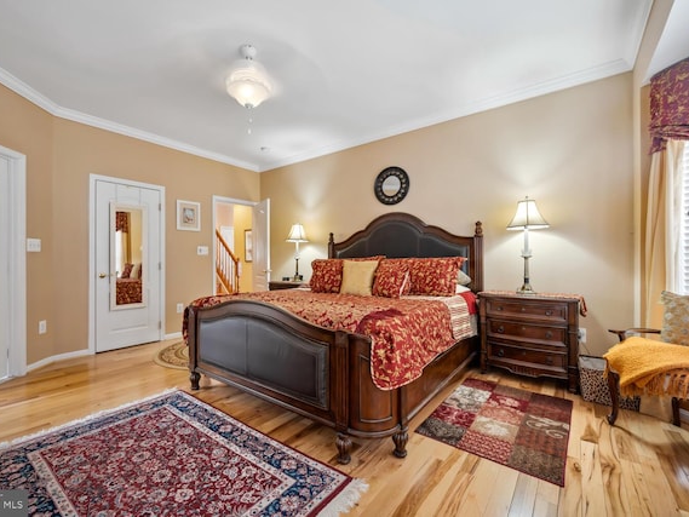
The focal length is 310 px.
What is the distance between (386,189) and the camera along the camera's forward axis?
4019mm

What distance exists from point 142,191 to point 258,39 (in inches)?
107

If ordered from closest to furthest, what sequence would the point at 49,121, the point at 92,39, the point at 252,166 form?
the point at 92,39
the point at 49,121
the point at 252,166

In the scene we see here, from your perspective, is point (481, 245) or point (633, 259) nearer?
point (633, 259)

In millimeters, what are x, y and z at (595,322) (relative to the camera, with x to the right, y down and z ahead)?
(2205, 566, 2847)

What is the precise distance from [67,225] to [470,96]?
4.56m

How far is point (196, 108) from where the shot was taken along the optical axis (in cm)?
329

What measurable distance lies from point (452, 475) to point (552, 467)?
540 mm

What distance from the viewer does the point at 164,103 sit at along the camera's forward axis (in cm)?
318

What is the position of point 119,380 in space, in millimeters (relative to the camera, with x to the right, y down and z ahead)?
(-2051, 1112, 2747)

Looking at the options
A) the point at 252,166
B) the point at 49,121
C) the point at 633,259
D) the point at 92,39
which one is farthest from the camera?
the point at 252,166

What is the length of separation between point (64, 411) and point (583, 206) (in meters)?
4.52

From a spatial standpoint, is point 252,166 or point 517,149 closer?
point 517,149

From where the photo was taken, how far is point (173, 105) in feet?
10.6

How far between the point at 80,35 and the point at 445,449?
146 inches

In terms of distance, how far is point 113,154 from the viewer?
3.71m

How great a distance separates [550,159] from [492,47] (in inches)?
46.9

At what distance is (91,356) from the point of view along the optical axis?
11.3ft

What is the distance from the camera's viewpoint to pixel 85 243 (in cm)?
350

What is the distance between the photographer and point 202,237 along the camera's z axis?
15.2ft

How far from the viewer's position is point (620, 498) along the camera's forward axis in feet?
4.80

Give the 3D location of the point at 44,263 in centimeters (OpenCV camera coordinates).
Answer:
(-313, 5, 311)
